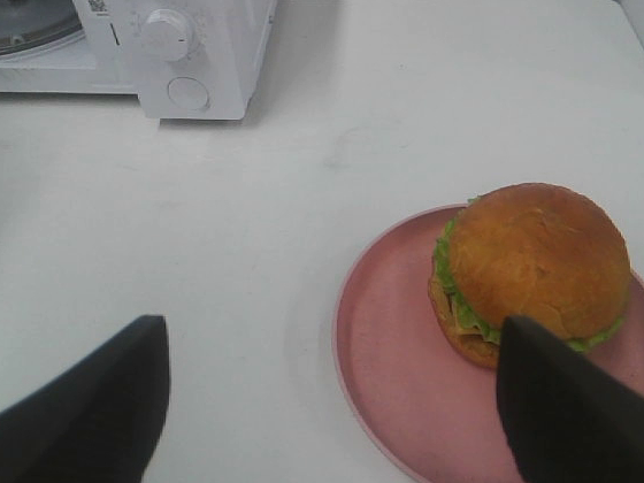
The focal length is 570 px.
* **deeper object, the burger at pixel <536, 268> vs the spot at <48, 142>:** spot at <48, 142>
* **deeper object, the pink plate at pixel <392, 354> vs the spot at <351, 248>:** spot at <351, 248>
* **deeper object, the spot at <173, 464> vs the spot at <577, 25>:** spot at <577, 25>
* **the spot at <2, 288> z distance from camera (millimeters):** 439
